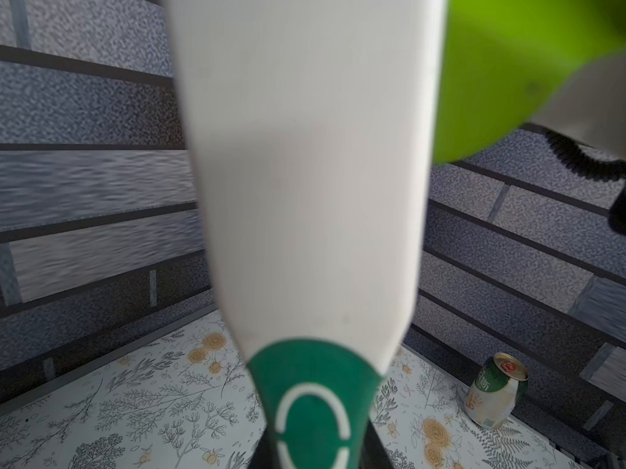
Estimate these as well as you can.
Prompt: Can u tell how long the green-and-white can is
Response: 125 mm

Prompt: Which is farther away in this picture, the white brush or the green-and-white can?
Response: the green-and-white can

